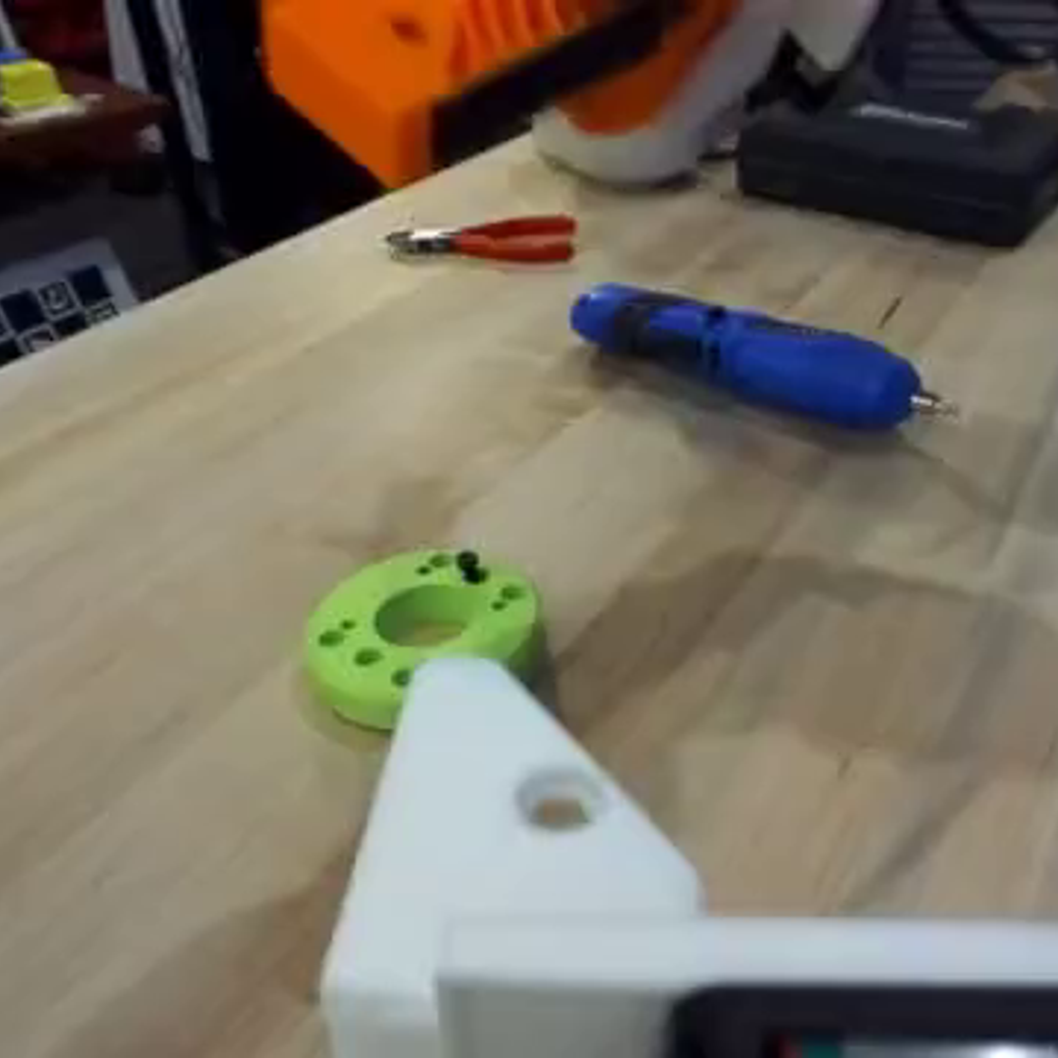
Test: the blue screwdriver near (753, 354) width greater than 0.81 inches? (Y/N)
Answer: Y
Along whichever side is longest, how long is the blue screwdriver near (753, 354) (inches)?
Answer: 8.7 inches
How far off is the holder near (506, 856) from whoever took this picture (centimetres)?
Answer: 12.7 centimetres
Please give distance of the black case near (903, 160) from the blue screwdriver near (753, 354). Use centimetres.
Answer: 29.5 centimetres
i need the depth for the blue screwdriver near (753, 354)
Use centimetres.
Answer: 55.7 centimetres
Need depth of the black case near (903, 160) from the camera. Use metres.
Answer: 0.763 metres
